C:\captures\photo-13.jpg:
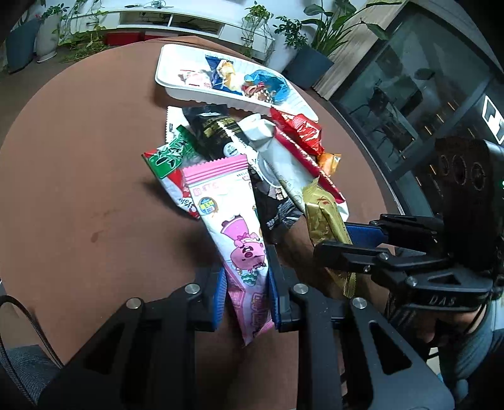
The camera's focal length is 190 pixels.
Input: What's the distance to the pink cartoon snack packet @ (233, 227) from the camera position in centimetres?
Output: 9.8 cm
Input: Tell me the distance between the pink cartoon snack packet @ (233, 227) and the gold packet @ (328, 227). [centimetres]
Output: 7.8 cm
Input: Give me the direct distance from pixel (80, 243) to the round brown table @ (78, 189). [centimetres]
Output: 5.2 cm
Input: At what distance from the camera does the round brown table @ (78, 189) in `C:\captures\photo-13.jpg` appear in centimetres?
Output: 12.7 cm
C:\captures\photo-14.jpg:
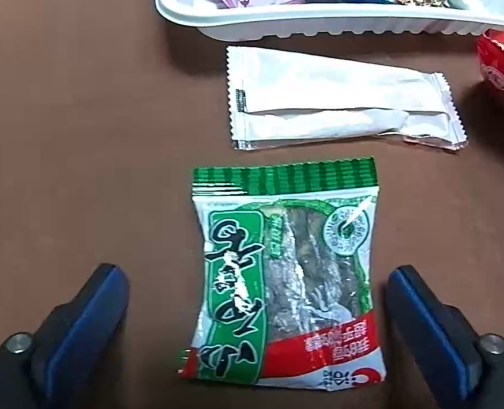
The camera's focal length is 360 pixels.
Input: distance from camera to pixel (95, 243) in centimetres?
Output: 12.7 cm
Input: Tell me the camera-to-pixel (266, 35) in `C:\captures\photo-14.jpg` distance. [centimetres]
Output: 18.0 cm
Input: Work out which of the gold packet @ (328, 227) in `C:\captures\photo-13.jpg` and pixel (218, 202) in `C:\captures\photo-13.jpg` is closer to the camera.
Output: pixel (218, 202) in `C:\captures\photo-13.jpg`
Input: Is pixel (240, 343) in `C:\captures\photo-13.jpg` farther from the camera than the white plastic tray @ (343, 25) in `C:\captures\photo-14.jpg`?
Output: no
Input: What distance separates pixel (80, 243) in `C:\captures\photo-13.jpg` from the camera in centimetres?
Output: 10.8 cm
